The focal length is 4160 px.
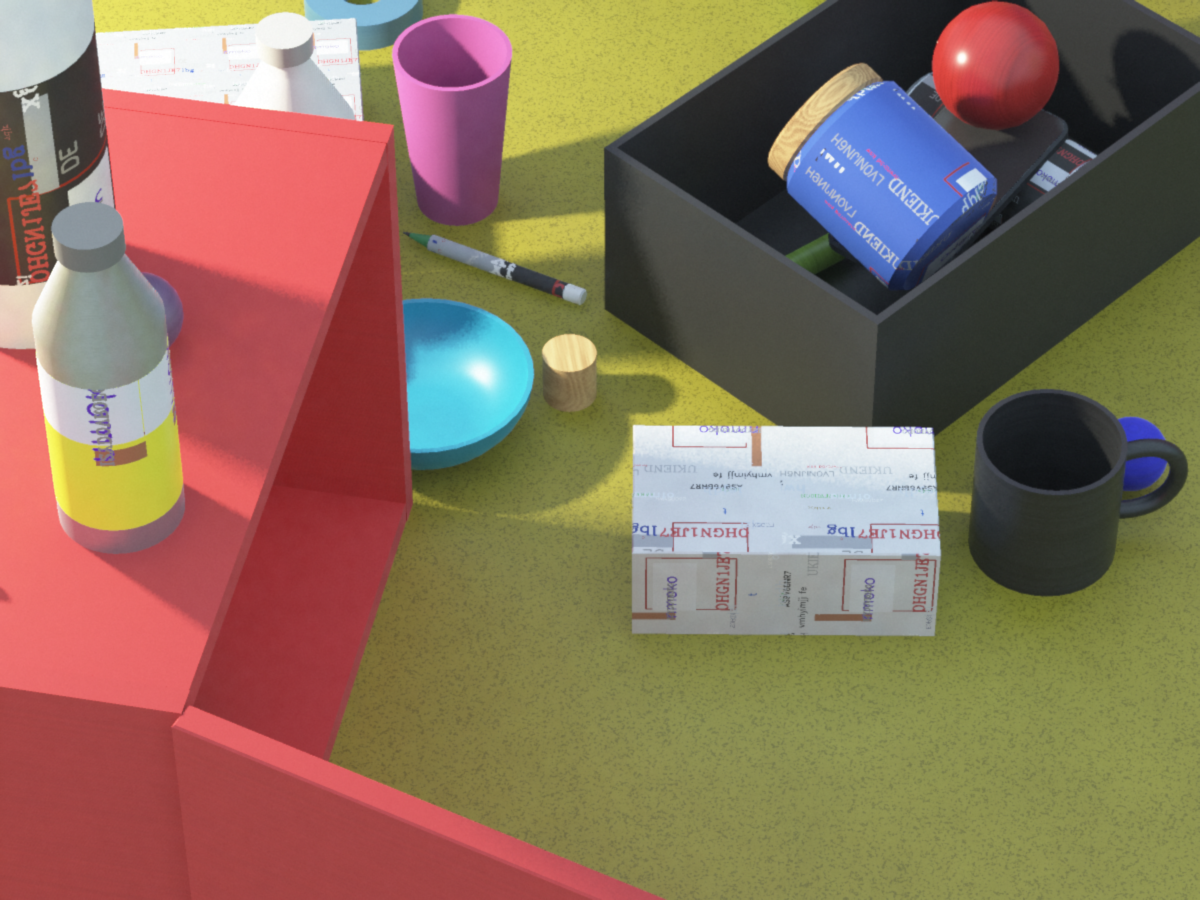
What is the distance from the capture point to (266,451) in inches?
74.32

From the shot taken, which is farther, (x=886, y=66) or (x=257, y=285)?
(x=886, y=66)

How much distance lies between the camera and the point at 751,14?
2.529m

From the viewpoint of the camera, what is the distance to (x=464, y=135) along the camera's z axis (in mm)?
2338

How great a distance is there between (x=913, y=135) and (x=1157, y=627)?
11.55 inches

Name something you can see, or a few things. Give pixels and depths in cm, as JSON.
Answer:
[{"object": "cylinder", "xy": [569, 372], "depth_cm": 226.4}, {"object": "cup", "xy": [454, 113], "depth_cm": 232.3}]

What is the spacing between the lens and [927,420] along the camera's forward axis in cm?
225.4

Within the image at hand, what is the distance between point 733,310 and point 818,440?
0.107 metres

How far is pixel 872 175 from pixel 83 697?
622 millimetres

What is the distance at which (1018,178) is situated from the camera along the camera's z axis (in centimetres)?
231.6

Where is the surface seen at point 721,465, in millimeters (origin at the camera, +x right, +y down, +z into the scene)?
(63, 8, 2168)

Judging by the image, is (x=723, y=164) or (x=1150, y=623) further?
(x=723, y=164)

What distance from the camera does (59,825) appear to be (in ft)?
6.058

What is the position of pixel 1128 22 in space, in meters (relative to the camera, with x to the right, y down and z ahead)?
(0.299, -0.242, 2.353)

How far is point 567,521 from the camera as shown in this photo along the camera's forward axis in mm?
2226

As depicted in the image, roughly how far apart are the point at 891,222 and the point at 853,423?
109 mm

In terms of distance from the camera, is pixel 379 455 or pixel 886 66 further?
pixel 886 66

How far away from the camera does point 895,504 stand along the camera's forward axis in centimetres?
214.7
